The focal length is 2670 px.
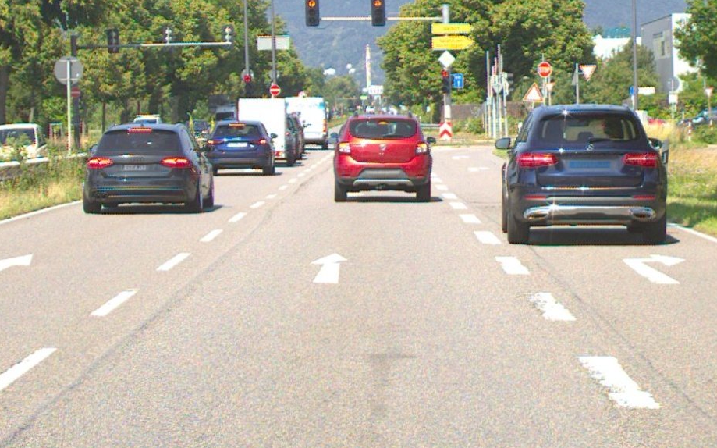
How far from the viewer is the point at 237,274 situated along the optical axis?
2532 centimetres

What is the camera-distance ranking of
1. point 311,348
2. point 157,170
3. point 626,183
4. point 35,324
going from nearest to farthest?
point 311,348 → point 35,324 → point 626,183 → point 157,170

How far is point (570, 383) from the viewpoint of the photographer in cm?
1528

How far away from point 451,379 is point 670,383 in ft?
4.12

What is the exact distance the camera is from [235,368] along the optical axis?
15942 millimetres

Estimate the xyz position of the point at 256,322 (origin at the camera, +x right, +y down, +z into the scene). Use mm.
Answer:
(-742, 713, 19527)

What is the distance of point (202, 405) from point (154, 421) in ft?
2.18

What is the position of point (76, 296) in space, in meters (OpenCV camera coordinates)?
(-2.32, 0.59, 22.03)

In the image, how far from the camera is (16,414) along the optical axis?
45.0ft

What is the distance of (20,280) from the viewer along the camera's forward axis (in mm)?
24354

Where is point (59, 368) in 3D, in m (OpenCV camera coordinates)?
(-1.79, 0.86, 16.04)

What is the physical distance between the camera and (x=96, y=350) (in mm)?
17265

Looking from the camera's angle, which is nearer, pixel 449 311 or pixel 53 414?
pixel 53 414

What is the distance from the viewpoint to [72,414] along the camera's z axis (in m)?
13.7

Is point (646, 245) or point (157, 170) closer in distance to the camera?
point (646, 245)

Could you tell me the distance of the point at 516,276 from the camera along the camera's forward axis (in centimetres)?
2511

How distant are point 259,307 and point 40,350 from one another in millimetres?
3804

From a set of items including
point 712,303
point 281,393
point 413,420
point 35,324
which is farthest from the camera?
point 712,303

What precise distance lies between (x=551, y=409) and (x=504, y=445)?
1741 millimetres

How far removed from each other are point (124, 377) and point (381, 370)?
1.61 meters

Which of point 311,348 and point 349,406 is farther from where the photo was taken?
point 311,348

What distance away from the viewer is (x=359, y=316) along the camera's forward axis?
20.0 m

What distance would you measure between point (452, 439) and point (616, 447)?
2.61 feet
